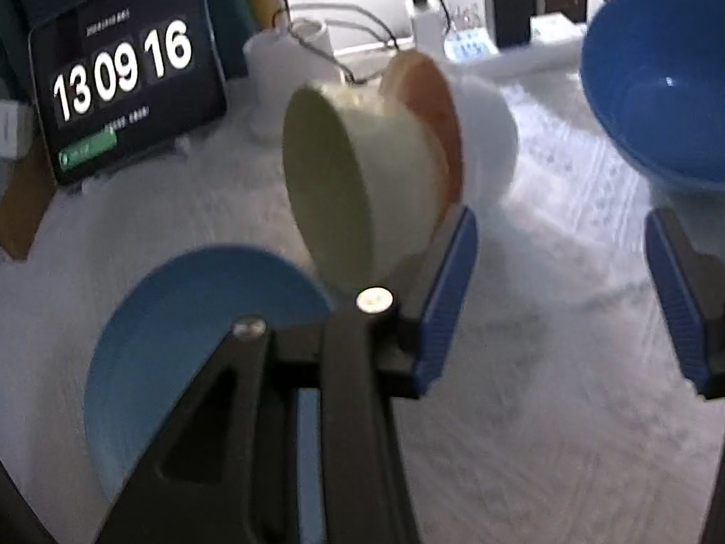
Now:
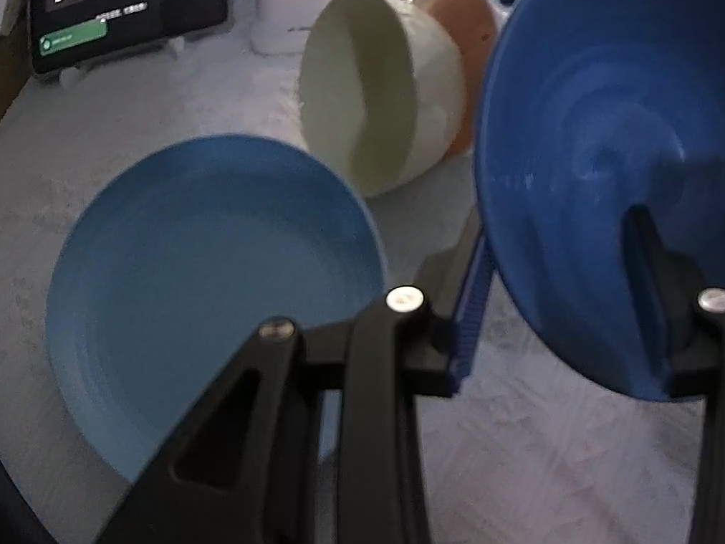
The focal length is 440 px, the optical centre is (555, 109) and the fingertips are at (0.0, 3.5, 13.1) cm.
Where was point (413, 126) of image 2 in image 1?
[371, 226]
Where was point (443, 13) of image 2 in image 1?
[408, 90]
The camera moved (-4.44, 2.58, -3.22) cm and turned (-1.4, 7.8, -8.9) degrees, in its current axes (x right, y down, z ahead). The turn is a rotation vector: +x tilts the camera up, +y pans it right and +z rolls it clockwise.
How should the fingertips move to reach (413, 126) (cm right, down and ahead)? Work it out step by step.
In image 1: (371, 226)
Lens distortion: too large to triangulate
Estimated depth: about 19.8 cm
Right of the camera: about -6.6 cm
Down from the camera: about 0.8 cm
Offset = (right, down, depth) - fingertips = (-6.6, 0.8, 19.8) - (0.0, 3.5, 13.1) = (-6.6, -2.7, 6.7) cm
Between the fingers? no
